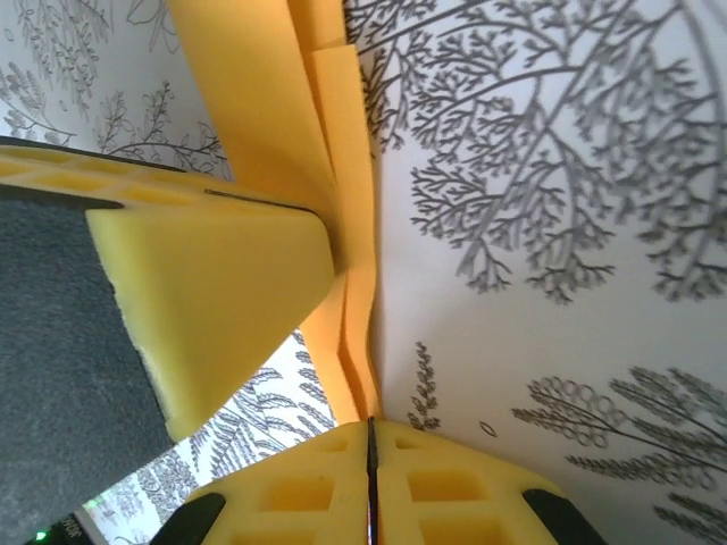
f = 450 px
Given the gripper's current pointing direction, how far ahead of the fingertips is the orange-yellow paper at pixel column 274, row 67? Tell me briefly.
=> Approximately 0.020 m.
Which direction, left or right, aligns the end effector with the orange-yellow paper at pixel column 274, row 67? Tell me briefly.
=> My answer: left.
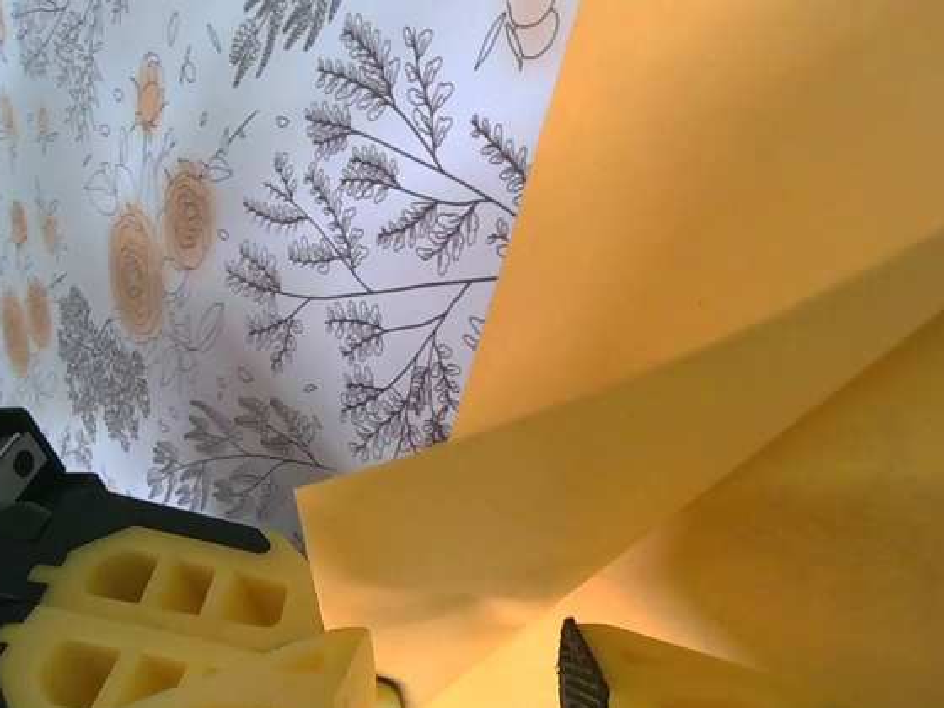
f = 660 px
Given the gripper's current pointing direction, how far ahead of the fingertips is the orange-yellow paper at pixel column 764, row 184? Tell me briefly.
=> Approximately 0.016 m.
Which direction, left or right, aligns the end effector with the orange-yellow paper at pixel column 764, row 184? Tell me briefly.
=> My answer: right.
